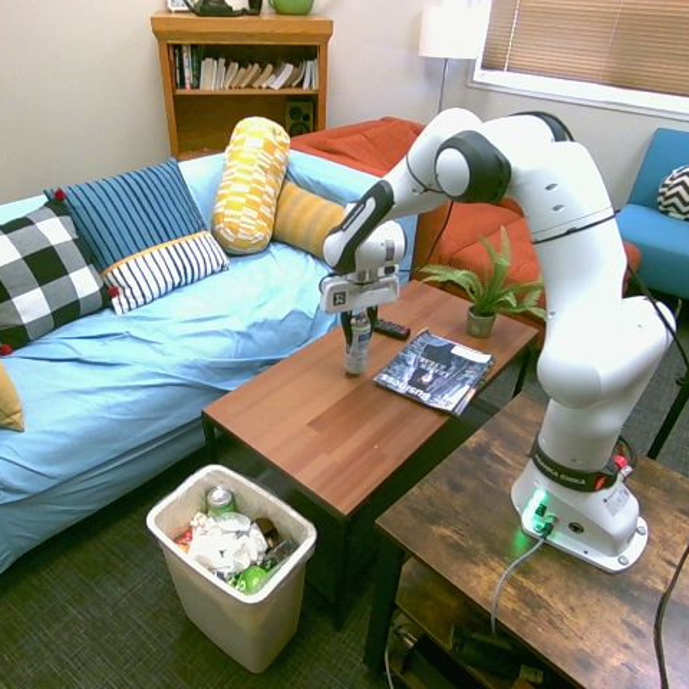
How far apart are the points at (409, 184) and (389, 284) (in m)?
0.40
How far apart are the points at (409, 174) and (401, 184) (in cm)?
2.5
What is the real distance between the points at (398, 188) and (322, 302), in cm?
38.4
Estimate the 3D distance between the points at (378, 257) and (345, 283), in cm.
15.3
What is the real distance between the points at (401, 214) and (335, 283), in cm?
30.7
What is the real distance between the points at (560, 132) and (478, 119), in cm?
12.3
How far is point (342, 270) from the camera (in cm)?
115.6
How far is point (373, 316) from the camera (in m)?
1.38
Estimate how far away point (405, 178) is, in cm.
98.4
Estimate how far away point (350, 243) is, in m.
1.10
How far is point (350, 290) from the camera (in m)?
1.32
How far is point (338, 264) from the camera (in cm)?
115.0
